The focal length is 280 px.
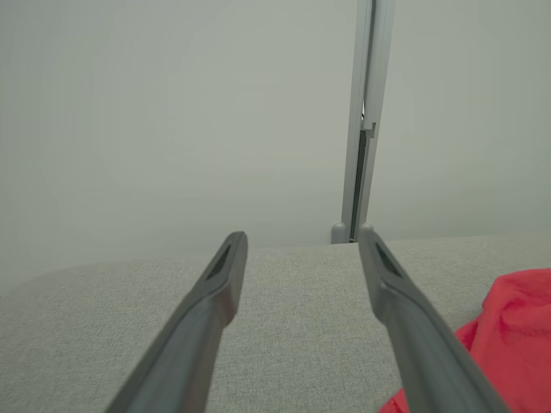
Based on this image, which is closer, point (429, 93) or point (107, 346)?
point (107, 346)

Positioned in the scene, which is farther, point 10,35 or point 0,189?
point 0,189

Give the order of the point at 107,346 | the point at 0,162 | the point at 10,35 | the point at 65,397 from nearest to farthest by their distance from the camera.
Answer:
the point at 65,397 → the point at 107,346 → the point at 10,35 → the point at 0,162

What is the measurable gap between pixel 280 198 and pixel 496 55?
60.2cm

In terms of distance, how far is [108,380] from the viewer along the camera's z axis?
237 millimetres

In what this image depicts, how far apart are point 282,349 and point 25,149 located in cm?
73.5

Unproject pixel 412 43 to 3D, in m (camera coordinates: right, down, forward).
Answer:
(0.293, -0.352, 0.572)

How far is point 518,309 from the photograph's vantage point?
206 millimetres

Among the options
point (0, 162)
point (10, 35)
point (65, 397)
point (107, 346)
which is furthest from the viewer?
point (0, 162)

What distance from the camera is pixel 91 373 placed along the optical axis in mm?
246

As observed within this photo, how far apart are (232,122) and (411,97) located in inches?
16.29

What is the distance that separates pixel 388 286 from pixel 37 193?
0.862m

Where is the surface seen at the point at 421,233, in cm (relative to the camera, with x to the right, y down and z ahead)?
(41.9, 7.5, 75.5)

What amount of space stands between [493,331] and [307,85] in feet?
1.862

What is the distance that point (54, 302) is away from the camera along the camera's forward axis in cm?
34.9

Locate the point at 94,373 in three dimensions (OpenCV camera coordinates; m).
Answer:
(-0.154, 0.143, 0.245)

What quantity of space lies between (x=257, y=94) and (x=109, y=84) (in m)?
0.300

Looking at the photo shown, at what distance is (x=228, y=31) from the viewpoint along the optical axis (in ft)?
1.892

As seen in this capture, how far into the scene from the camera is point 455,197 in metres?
0.711

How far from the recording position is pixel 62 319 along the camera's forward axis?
12.45 inches

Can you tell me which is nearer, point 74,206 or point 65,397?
point 65,397

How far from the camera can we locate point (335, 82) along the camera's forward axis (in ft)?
2.015

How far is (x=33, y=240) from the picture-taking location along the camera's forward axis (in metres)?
0.757
